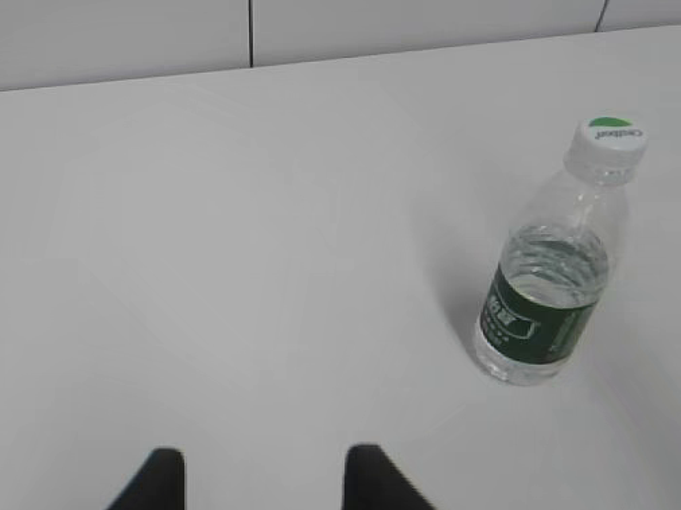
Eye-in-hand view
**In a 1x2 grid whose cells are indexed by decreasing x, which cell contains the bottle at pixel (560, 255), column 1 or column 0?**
Column 0

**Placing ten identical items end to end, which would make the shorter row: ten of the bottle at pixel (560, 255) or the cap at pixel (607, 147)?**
The cap

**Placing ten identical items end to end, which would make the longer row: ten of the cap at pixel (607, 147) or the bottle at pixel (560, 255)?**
The bottle

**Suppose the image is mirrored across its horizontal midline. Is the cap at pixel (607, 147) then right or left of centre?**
Right

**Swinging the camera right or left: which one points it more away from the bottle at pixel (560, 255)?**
Left

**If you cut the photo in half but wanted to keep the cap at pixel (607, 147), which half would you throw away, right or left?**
Left

